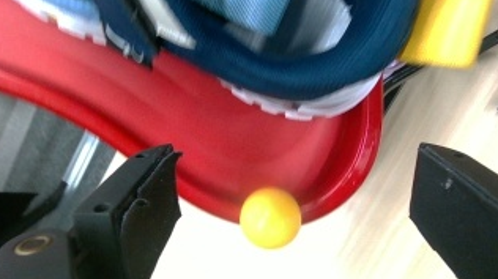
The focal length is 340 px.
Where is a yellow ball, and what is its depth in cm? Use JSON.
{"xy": [270, 216], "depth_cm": 16.8}
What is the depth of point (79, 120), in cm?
18.3
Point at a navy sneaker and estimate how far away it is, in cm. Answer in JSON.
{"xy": [267, 26], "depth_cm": 13.6}
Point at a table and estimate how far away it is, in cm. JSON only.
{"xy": [367, 268], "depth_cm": 48.2}
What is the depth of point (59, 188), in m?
1.360
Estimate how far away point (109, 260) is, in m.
0.067
